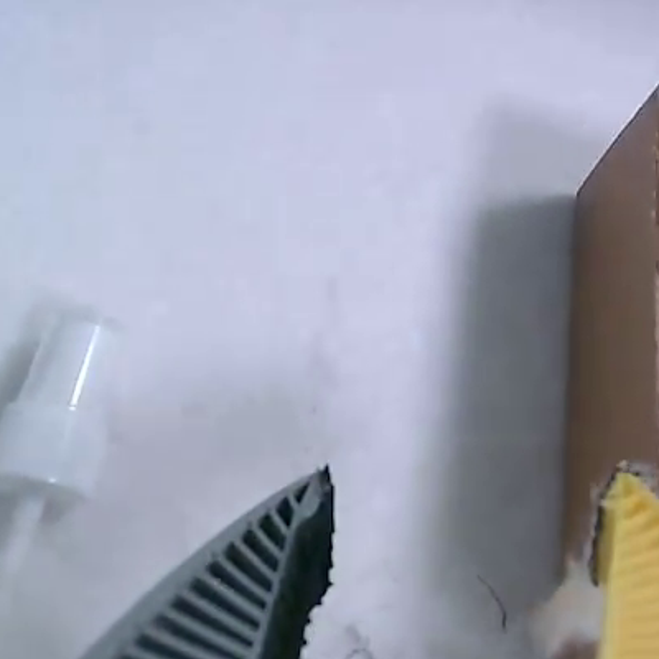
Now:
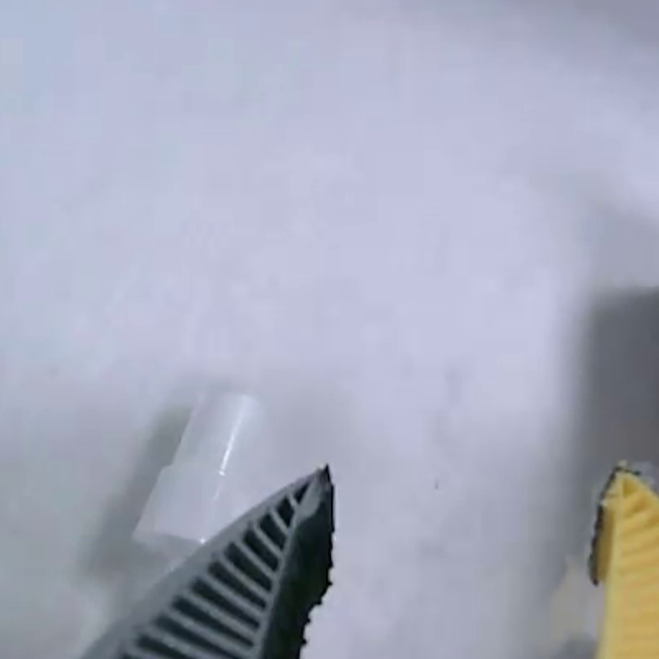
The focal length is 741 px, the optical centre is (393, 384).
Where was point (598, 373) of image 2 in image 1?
[486, 287]
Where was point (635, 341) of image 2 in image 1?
[524, 253]
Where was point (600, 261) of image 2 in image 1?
[491, 169]
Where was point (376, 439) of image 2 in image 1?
[250, 364]
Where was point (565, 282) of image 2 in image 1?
[454, 193]
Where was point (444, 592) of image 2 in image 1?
hidden
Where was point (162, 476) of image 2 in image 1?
[8, 414]
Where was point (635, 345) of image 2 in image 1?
[524, 257]
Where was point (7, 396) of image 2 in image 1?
out of view
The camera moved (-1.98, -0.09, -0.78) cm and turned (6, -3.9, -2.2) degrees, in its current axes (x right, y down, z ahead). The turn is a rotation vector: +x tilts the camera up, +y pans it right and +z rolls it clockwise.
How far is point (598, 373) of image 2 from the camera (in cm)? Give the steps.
Match in image 1: (486, 287)
Lens distortion: small
Corrected for the turn = (486, 287) rotated by (-6, 3.9, 2.2) degrees = (539, 369)
Disparity in x = 539 - 598 = -59 px
Pixels from centre = 539 - 393 = 146 px
Depth = (focal length * move right - pixels from centre * move ahead) / disparity = (741 * (-1.98) - 146 * (-0.78)) / (-59) = (-1467.18 - (-113.88)) / (-59) = -1353.3 / (-59) = 22.9 cm
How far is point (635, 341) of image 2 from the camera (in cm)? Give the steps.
Match in image 1: (524, 253)
Lens distortion: small
Corrected for the turn = (524, 253) rotated by (-6, 3.9, 2.2) degrees = (578, 337)
Disparity in x = 578 - 635 = -57 px
Pixels from centre = 578 - 393 = 185 px
Depth = (focal length * move right - pixels from centre * move ahead) / disparity = (741 * (-1.98) - 185 * (-0.78)) / (-57) = (-1467.18 - (-144.3)) / (-57) = -1322.88 / (-57) = 23.2 cm
